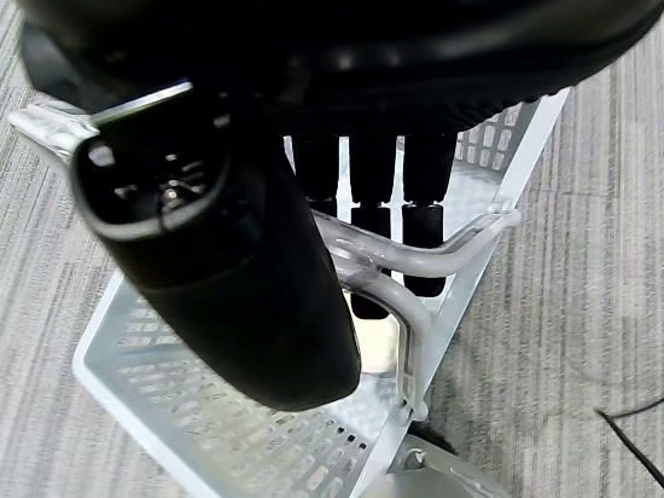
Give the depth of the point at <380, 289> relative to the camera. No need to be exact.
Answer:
roughly 11 cm
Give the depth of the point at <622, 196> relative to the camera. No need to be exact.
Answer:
roughly 59 cm
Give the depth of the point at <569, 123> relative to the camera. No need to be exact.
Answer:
roughly 64 cm
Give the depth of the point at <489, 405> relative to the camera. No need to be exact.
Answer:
roughly 54 cm
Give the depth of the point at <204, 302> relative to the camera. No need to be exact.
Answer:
roughly 6 cm
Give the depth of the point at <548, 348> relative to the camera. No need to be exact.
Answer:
roughly 55 cm
